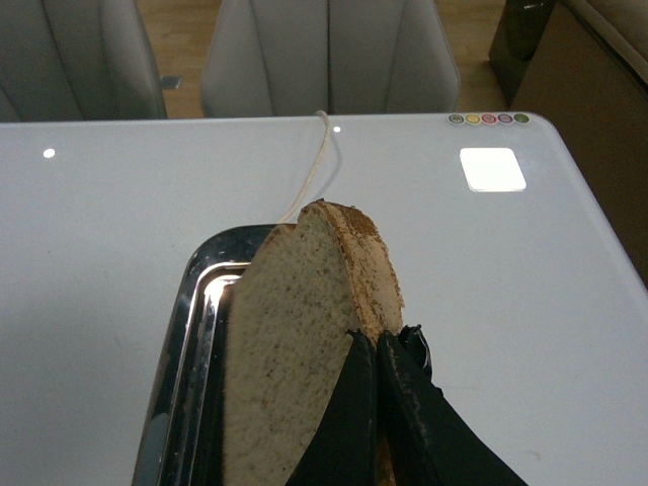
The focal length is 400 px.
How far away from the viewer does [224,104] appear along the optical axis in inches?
28.62

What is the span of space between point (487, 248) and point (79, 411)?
50.5cm

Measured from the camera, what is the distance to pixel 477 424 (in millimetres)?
403

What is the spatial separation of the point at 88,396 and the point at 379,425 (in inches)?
17.15

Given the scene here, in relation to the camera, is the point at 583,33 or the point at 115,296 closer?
the point at 115,296

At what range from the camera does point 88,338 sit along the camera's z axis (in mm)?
453

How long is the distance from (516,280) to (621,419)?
174 millimetres

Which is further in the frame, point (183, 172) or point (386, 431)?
point (183, 172)

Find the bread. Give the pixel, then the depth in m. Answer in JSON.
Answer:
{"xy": [295, 354], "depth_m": 0.141}

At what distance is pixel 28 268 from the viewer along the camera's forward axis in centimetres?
50.4

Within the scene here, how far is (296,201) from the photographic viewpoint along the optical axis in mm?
564

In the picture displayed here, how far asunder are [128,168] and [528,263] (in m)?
0.581

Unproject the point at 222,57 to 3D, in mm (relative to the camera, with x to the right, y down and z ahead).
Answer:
(-179, -331, 697)

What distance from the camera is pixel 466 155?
24.43 inches

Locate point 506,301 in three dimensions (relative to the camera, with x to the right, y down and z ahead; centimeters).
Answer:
(21.7, 6.4, 48.0)

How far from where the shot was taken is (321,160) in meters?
0.613

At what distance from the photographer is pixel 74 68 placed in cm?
78.6

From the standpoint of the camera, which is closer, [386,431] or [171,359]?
[386,431]
